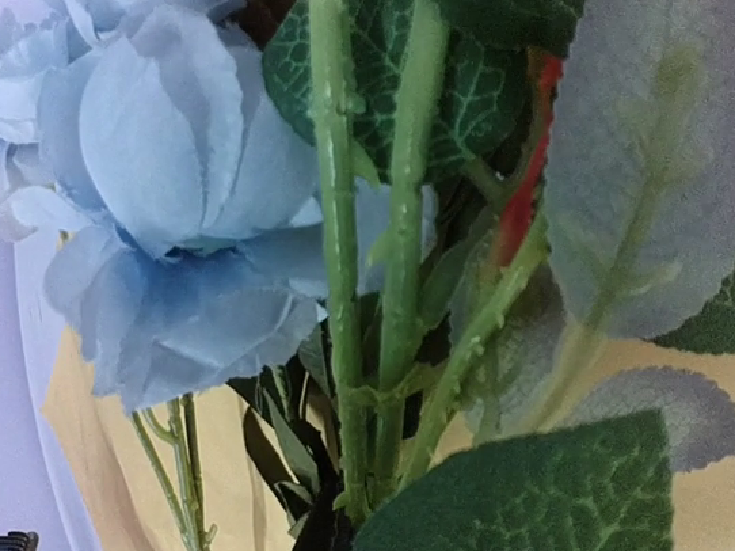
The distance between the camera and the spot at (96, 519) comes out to 33.2 centimetres.
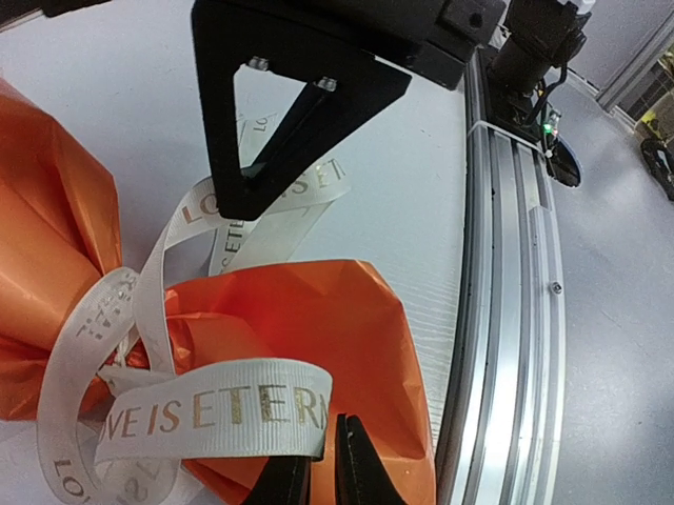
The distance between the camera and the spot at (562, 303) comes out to 24.9 centimetres.
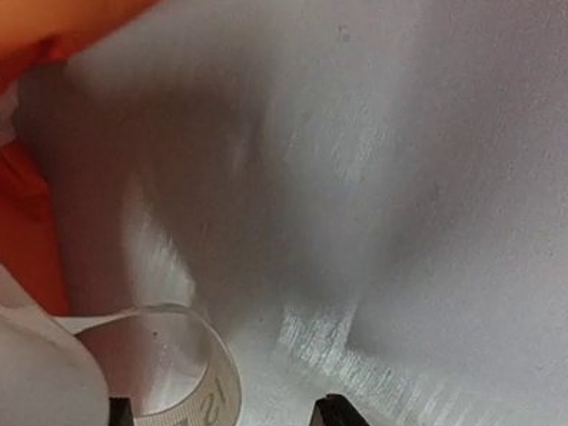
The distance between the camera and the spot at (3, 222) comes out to 9.7 centimetres.
